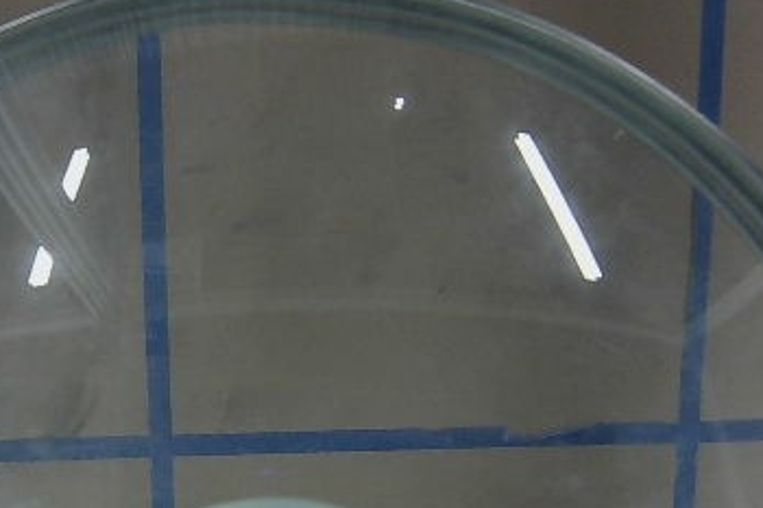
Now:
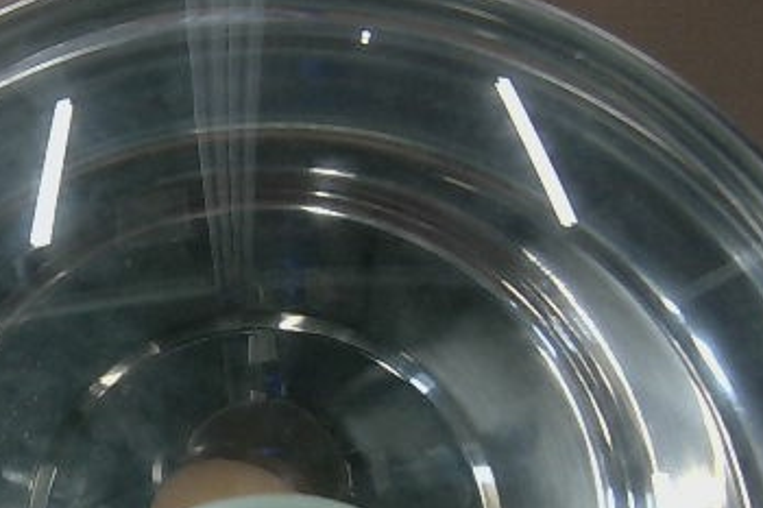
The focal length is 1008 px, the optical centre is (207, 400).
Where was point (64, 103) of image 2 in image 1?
out of view
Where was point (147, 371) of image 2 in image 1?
out of view
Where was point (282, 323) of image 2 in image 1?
out of view
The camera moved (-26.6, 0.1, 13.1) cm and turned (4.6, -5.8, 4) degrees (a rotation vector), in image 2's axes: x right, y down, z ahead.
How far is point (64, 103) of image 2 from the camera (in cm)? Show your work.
Same point in image 1: out of view, so can't triangulate
Depth by eye ≈ 20.3 cm
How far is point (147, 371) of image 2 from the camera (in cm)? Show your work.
Same point in image 1: out of view, so can't triangulate
Depth by eye ≈ 28.6 cm
